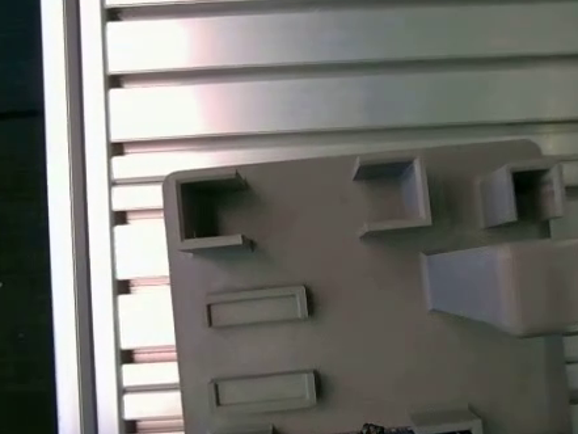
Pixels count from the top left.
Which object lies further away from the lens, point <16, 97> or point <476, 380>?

point <16, 97>

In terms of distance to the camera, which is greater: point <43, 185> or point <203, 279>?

point <43, 185>

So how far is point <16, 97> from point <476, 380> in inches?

47.7 inches

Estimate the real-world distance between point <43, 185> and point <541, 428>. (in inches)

44.8 inches

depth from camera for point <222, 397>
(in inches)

10.9 inches

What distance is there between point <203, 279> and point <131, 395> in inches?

3.1 inches

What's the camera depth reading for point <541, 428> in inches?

10.9 inches

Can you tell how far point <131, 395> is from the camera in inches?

11.6 inches

